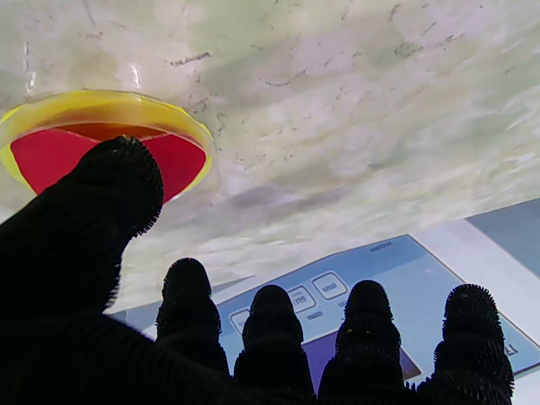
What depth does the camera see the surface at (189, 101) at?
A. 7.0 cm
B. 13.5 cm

B

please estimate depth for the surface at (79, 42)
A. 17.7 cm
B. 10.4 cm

B

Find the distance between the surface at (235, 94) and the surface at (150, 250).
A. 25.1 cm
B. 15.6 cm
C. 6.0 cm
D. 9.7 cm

B

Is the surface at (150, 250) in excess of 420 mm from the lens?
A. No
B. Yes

A

